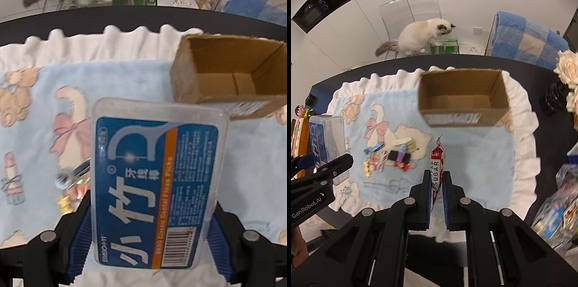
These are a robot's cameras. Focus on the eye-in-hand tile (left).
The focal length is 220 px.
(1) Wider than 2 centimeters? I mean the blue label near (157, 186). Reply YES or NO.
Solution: YES
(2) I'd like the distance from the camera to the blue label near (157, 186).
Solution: 0.083 meters or so.
